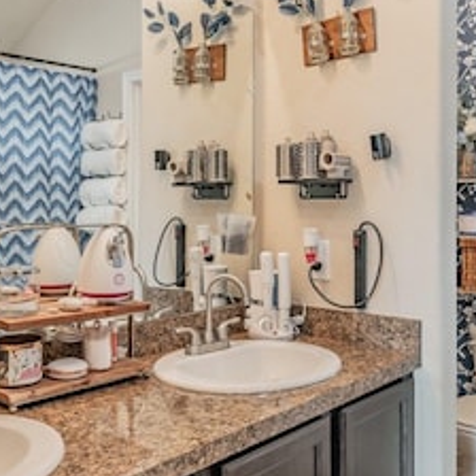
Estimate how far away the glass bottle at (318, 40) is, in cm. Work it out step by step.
Opposite edges: (314, 21), (318, 65)
True span ≈ 14.2 cm
Span in the image = sqrt((318 - 314)^2 + (65 - 21)^2) = 44 px
Focal length ≈ 630 px
Depth = focal length * true span / span in the image = 630 * 14.2 / 44 = 203.3 cm
